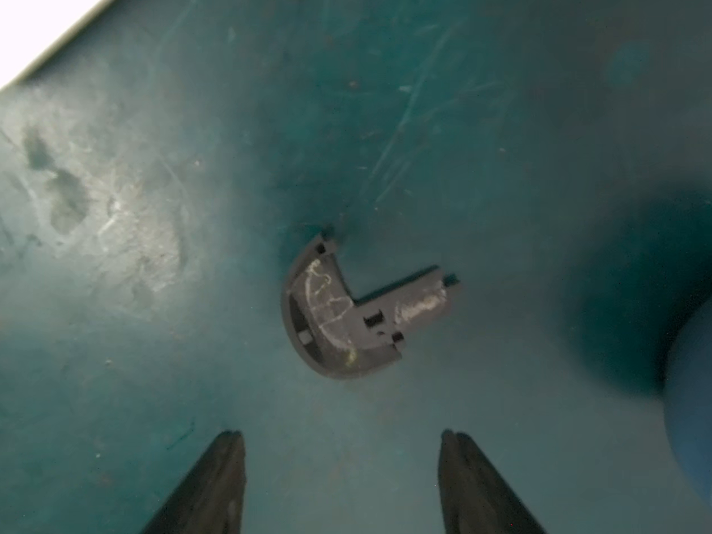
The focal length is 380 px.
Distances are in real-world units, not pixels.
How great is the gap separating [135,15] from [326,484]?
17.4 cm

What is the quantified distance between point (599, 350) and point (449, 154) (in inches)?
4.54

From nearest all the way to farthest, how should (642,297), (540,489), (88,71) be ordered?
1. (88,71)
2. (642,297)
3. (540,489)

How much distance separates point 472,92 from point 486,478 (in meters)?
0.09

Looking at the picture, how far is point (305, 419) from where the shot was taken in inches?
6.04

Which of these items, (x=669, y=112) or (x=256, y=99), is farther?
(x=669, y=112)

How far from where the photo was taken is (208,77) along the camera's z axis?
94 millimetres

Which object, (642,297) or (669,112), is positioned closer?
(669,112)

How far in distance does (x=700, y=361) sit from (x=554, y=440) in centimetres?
6.8

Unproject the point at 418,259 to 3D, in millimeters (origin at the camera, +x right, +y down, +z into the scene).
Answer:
(21, -3, 134)

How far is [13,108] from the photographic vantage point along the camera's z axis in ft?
0.28

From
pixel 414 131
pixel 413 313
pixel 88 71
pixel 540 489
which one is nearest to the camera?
pixel 88 71

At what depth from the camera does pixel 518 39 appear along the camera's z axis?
11.0 cm

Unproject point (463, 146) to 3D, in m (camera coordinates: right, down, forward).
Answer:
(0.033, -0.035, 0.120)

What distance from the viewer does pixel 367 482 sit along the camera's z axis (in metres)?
0.18

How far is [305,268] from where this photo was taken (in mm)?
123

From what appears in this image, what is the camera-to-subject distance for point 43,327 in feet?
0.37

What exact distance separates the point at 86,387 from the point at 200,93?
9.9cm

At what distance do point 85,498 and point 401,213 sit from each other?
157 millimetres

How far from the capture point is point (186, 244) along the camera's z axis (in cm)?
11.2

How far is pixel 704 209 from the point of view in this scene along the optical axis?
0.15 metres

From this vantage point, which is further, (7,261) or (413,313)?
(413,313)

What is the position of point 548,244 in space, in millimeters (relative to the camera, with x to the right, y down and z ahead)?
(69, -8, 144)
